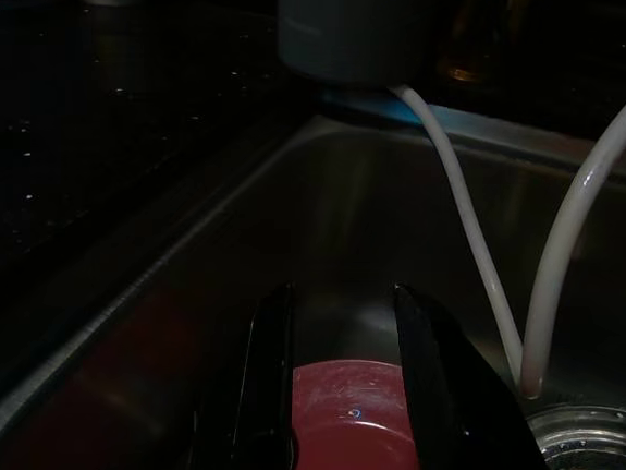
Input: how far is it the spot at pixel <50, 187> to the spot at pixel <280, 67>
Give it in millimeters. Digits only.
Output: 207
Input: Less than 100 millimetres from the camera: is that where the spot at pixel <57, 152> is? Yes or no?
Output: No
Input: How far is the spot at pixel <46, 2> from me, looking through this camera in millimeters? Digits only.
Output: 419
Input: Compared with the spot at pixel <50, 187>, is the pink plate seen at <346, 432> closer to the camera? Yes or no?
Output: No
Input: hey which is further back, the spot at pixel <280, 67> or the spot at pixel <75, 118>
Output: spot at pixel <280, 67>
